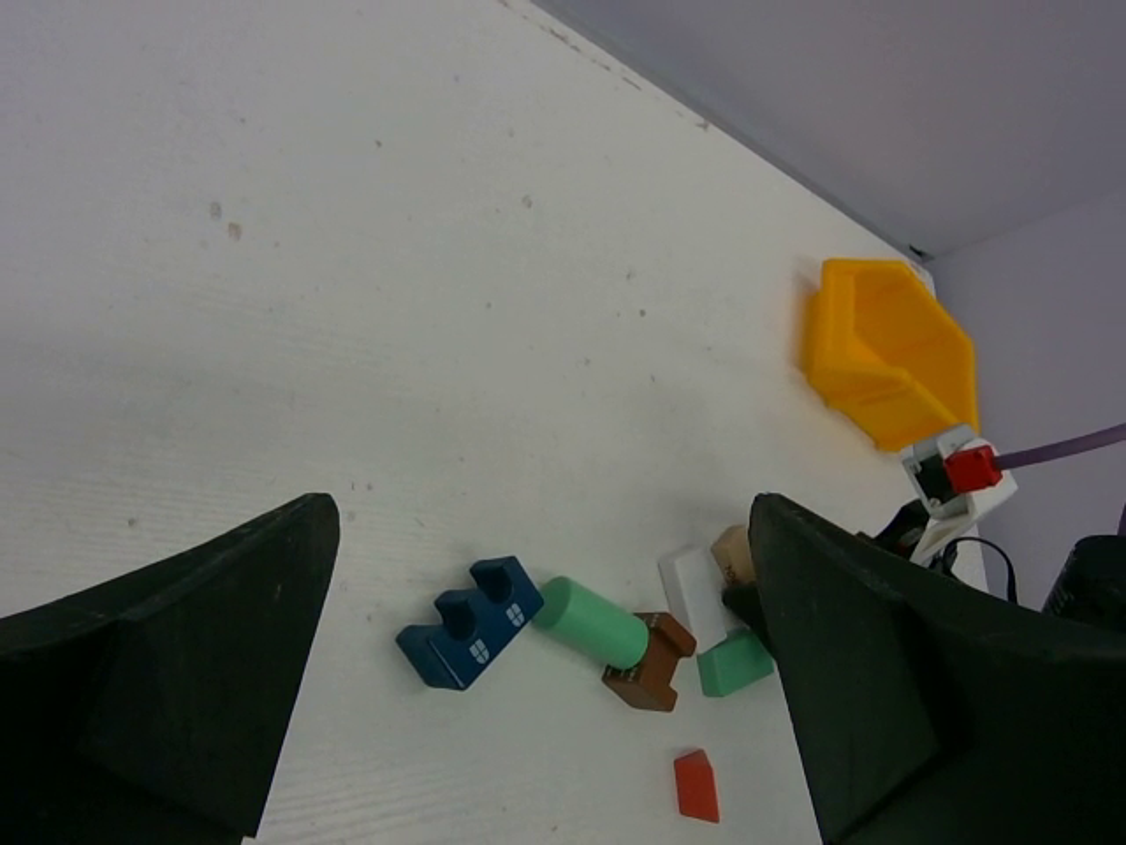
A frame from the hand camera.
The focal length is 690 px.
Operator: After rotating the picture half a turn, is the blue block at column 451, row 652 on the left or right of the brown block at column 643, row 685?
A. left
B. right
Robot: B.
Operator: In a mirror-image copy of this photo, is the blue block at column 451, row 652 to the left or right of the brown block at column 643, row 685?
A. left
B. right
Robot: B.
